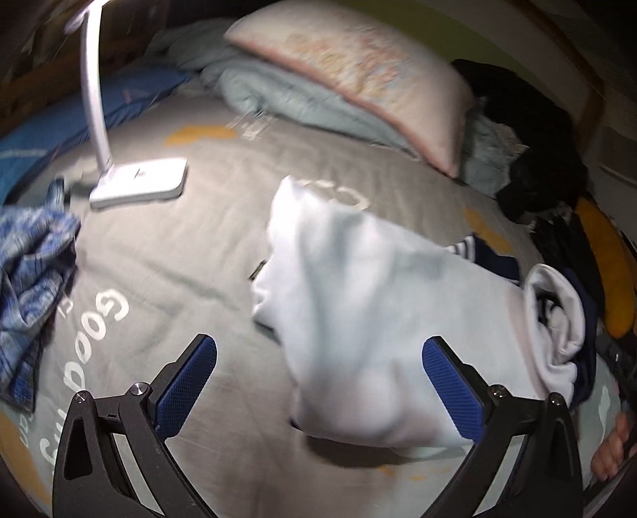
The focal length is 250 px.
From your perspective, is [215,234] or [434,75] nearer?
[215,234]

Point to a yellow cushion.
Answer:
(609, 271)

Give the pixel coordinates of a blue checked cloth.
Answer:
[31,271]

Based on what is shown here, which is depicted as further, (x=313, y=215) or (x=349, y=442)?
(x=313, y=215)

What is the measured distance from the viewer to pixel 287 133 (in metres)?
0.439

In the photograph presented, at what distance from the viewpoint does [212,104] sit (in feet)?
1.566

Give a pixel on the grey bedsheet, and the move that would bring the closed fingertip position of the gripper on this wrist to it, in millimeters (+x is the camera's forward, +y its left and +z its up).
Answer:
[179,247], offset (68, 126, 52)

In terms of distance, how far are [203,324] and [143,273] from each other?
0.245 feet

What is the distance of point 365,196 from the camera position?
0.354 m

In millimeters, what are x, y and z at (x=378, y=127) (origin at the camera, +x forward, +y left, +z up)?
(493, -141, 324)

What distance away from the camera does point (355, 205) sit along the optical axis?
1.090 feet

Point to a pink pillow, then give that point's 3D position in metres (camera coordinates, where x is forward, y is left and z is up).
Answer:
(358,71), at (0.402, -0.089, 0.422)

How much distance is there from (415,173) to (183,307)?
1.564ft

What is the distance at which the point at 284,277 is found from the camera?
0.466 feet

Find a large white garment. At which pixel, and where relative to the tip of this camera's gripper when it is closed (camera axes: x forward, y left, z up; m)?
(378, 318), offset (0.024, -0.040, 0.001)

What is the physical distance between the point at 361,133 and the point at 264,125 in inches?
8.65

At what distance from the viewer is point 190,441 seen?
108 mm

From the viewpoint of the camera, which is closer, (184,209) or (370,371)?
(370,371)

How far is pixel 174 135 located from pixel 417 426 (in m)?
0.523

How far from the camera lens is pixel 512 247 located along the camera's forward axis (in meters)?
0.387

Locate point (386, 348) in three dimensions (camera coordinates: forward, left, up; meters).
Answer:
(0.146, -0.044, -0.052)

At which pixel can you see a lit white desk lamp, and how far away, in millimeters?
(139, 183), 218 millimeters

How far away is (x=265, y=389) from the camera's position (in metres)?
0.145
